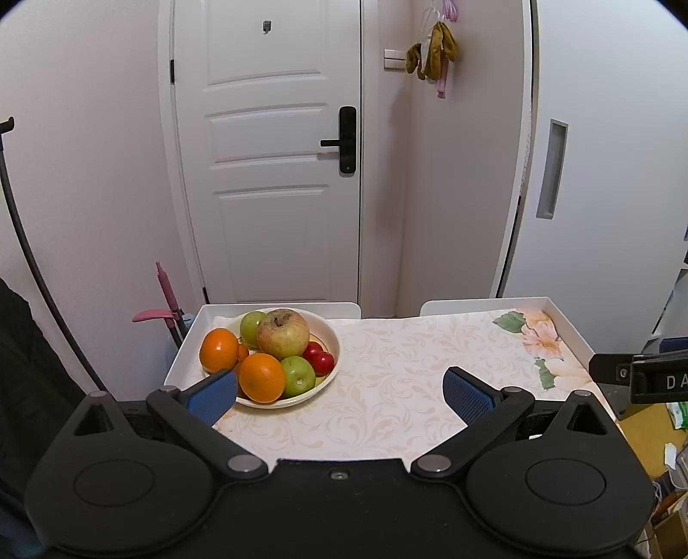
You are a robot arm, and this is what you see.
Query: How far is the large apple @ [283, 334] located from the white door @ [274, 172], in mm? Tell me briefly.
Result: The distance is about 1011 millimeters.
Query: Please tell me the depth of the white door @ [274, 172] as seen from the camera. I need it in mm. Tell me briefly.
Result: Approximately 1224 millimeters.
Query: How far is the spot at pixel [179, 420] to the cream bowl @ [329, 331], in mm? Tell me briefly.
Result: The distance is about 412 millimeters.
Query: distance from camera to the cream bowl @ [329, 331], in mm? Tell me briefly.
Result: It's roughly 487 millimeters from the lens.
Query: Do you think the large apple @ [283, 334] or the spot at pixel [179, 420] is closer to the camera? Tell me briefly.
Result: The spot at pixel [179, 420] is in front.
